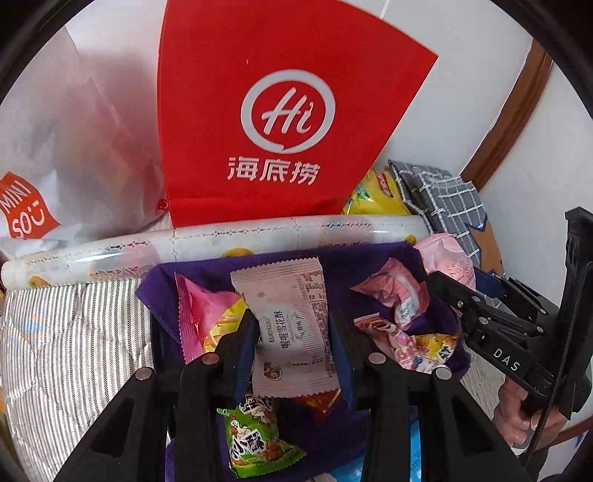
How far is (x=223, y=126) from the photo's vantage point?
0.541 ft

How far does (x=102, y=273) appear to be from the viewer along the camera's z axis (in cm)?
16.4

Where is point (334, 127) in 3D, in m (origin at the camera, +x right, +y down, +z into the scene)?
(0.039, -0.122, 0.188)

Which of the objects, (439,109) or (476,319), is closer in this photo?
(476,319)

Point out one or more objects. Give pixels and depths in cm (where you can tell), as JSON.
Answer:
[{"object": "red Hi paper bag", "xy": [282, 121], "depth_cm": 17.4}, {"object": "patterned roll", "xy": [222, 240], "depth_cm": 20.5}, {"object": "purple cloth-lined bin", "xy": [356, 262], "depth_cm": 27.4}, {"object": "pale pink snack packet", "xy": [288, 326], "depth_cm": 11.1}, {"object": "white Miniso bag", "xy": [56, 156]}]

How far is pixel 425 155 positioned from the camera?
0.401 meters

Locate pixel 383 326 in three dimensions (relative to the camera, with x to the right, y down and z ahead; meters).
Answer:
(0.094, 0.072, 0.216)

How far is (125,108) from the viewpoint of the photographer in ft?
0.529

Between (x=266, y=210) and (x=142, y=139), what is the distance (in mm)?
178

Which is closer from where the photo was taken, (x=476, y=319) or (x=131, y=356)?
(x=476, y=319)

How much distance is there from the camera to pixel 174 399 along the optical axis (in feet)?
0.198

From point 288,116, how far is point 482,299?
0.210 m

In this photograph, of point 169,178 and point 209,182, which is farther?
point 209,182

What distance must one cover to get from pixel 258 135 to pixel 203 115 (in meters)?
0.053

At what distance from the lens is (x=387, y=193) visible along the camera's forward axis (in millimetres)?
356

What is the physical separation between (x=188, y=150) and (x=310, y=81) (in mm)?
120

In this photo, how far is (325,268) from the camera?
0.260 m

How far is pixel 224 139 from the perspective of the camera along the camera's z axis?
0.176m
